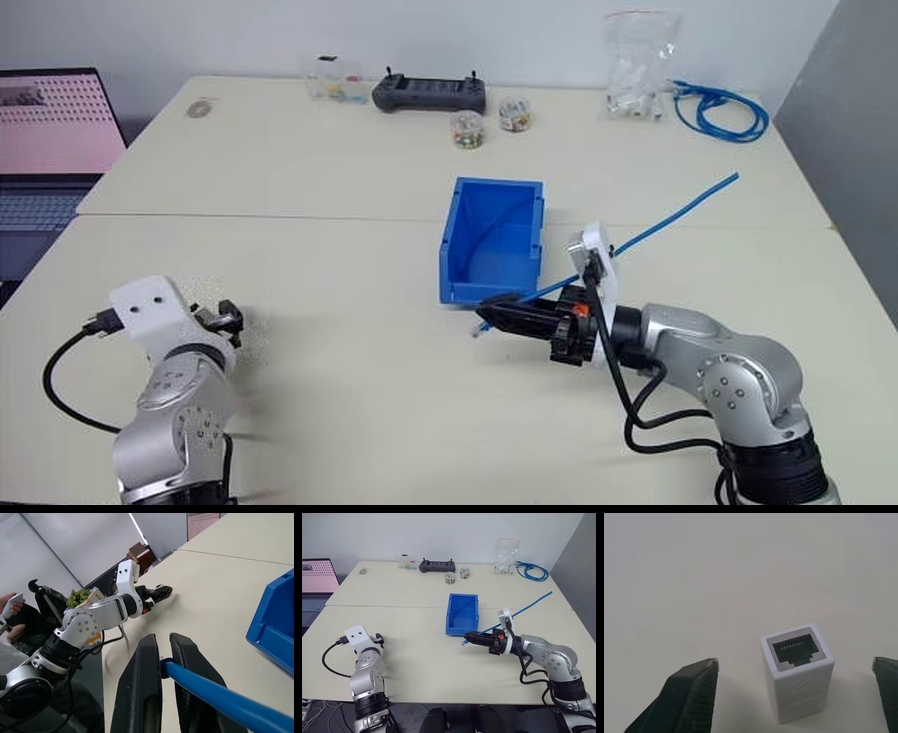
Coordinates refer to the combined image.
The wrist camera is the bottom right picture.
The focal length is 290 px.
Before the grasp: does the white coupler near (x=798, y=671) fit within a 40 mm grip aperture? Yep
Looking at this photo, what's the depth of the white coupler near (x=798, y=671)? Approximately 87 mm
